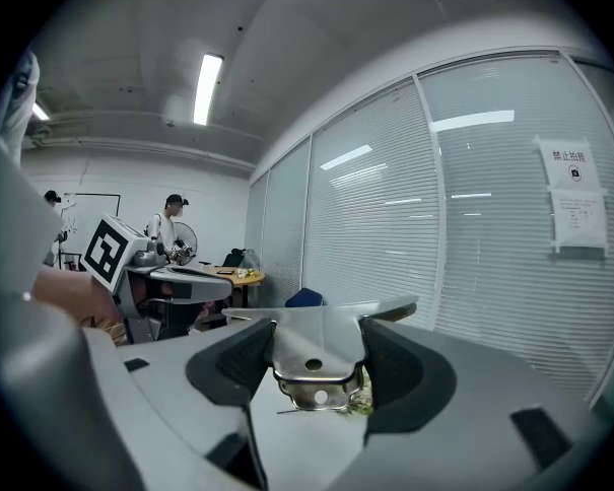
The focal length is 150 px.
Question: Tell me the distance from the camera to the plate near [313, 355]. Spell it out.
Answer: Seven centimetres

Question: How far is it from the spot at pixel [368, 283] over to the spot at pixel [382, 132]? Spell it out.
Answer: One hundred one centimetres

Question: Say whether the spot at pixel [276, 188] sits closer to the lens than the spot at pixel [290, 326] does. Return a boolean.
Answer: False

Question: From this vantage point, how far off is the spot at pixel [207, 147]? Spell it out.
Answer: Two hundred sixty-nine centimetres

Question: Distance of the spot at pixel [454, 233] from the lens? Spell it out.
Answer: Fifty-two centimetres

